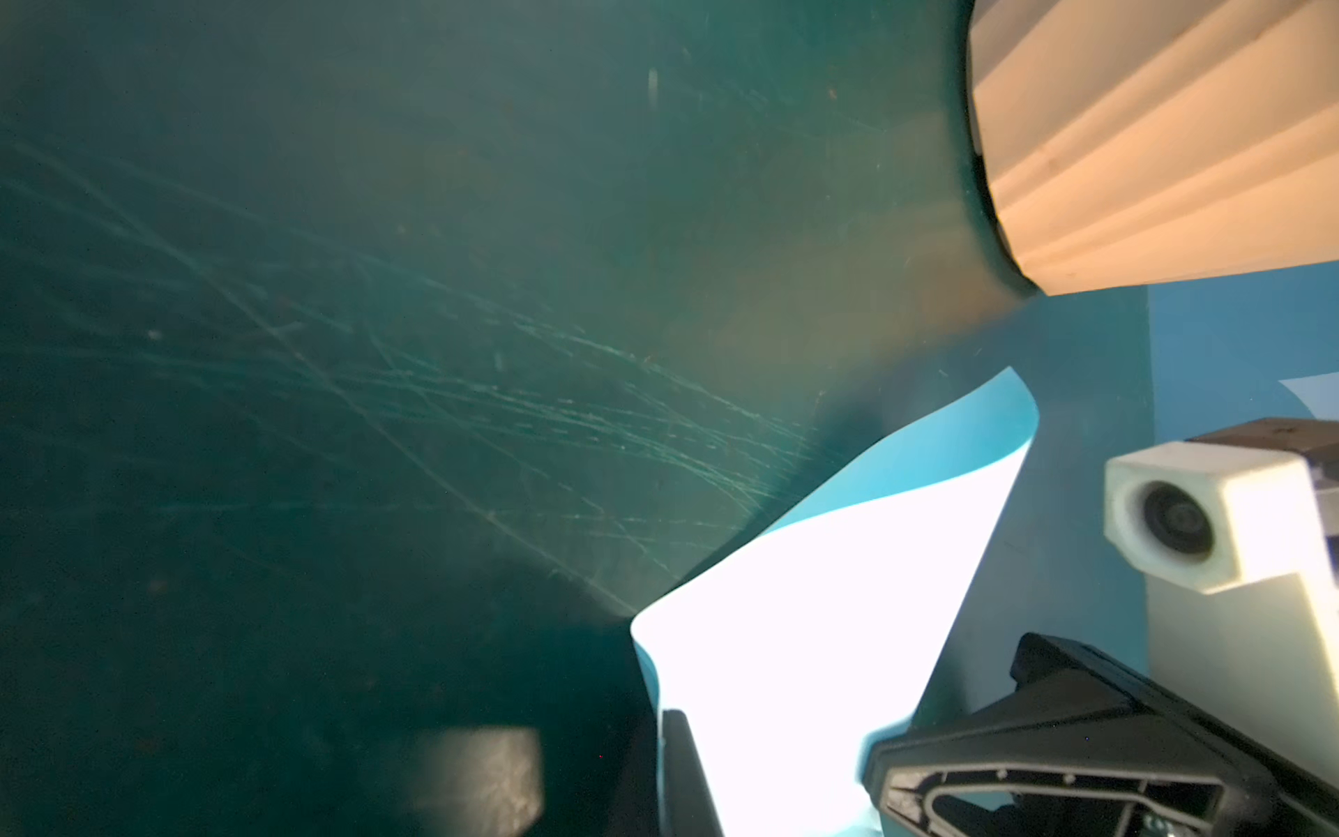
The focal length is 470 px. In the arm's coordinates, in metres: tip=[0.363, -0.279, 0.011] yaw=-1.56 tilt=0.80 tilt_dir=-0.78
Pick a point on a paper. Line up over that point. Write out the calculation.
Paper: pixel (792, 646)
Going straight down, the gripper lands at: (655, 701)
Error right in the image ≈ 0.040 m
Error up in the image ≈ 0.004 m
Image right, in the arm's axes = (cos(yaw), sin(yaw)) = (cos(-1.56), sin(-1.56)) = (0.011, -1.000)
Image up, in the arm's axes = (-sin(yaw), cos(yaw)) = (1.000, 0.011)
Move = error right · image right + error up · image up = 0.040 · (0.011, -1.000) + 0.004 · (1.000, 0.011) = (0.004, -0.040) m
Target = tip + move = (0.363, -0.279) + (0.004, -0.040) = (0.367, -0.319) m
Distance to move = √(0.004² + (-0.040)²) = 0.040 m
Lined up before moving (within 0.02 m)? 0.040 ≥ 0.02, so no
